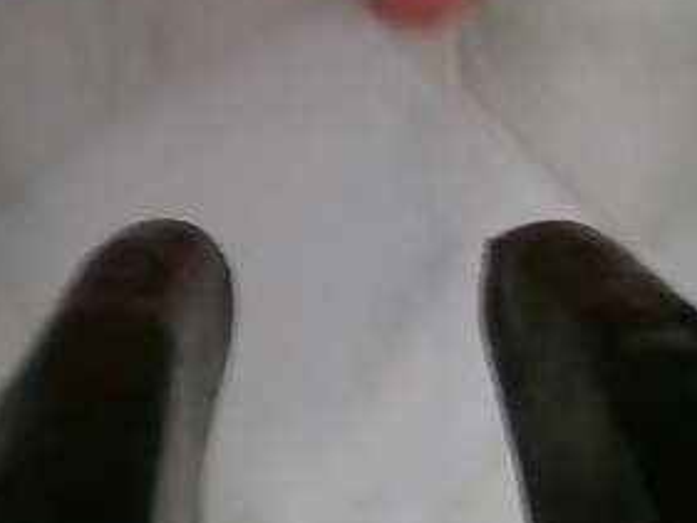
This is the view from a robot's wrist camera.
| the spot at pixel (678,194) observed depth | 67.4 centimetres |
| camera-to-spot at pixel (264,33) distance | 62.8 centimetres |
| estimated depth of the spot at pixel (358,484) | 64.8 centimetres |
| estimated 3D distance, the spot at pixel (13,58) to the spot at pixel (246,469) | 29.6 centimetres |
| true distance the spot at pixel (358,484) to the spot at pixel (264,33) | 29.4 centimetres |
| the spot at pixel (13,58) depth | 60.7 centimetres |
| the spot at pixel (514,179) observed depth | 65.7 centimetres |
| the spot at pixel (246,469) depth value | 63.8 centimetres |
